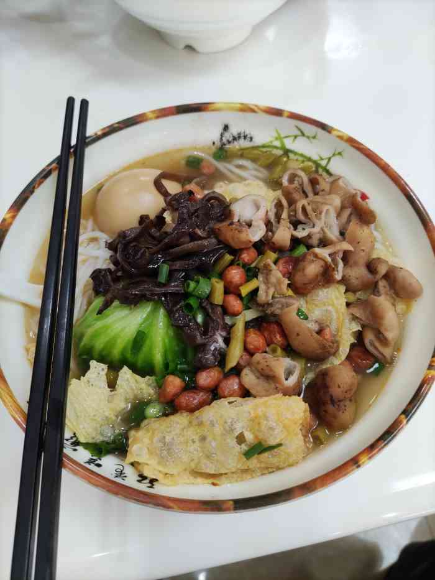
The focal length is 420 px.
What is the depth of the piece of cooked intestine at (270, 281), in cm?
20.8
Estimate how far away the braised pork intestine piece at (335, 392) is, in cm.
19.2
